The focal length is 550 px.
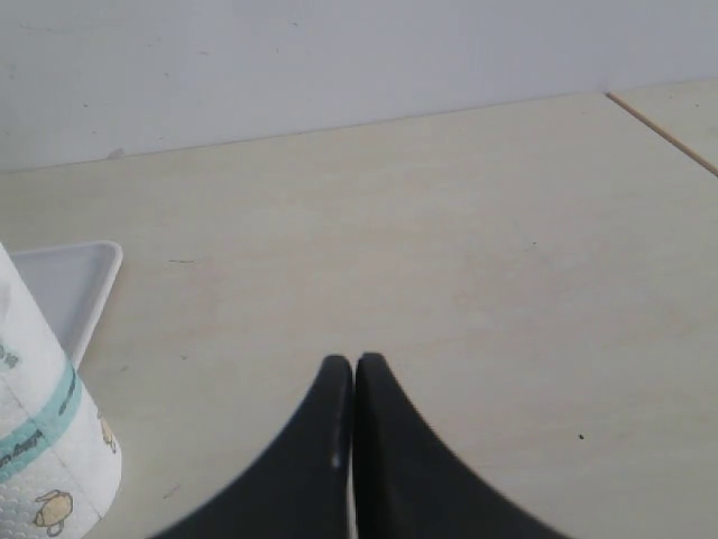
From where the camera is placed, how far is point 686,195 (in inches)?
18.98

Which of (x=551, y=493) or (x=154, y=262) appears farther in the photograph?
(x=154, y=262)

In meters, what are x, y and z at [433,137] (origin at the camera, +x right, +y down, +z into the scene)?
(0.088, -0.126, 0.640)

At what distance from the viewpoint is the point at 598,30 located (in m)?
0.658

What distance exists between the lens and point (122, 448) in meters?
0.326

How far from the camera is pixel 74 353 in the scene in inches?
15.08

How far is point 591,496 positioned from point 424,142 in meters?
0.437

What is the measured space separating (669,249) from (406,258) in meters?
0.198

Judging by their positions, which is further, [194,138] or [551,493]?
[194,138]

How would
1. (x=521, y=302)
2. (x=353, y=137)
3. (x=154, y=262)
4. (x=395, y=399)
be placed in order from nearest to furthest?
1. (x=395, y=399)
2. (x=521, y=302)
3. (x=154, y=262)
4. (x=353, y=137)

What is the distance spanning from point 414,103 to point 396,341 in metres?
0.399

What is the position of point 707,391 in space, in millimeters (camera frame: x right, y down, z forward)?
(197, 82, 315)

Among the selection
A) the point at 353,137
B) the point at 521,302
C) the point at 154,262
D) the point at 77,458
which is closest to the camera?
the point at 77,458

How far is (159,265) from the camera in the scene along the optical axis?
0.481 m

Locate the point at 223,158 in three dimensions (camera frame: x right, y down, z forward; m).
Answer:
(-0.158, -0.103, 0.654)

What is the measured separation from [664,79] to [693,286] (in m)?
0.424

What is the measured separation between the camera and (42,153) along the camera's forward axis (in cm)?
67.6

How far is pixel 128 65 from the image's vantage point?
0.625 metres

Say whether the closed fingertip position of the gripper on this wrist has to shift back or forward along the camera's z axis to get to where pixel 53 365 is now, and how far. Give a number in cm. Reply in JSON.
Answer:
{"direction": "forward", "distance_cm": 14.0}

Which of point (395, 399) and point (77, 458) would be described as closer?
point (395, 399)

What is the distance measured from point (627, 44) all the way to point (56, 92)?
0.671 metres

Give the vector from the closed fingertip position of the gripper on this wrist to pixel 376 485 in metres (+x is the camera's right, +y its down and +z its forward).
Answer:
(0.003, 0.000, -0.046)

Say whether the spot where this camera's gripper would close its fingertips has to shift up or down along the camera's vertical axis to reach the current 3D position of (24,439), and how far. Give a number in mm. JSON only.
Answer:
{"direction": "down", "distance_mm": 53}

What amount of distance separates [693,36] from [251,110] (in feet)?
1.776

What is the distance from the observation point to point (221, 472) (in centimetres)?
30.6

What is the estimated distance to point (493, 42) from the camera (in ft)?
2.139

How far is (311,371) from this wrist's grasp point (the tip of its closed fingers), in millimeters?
246
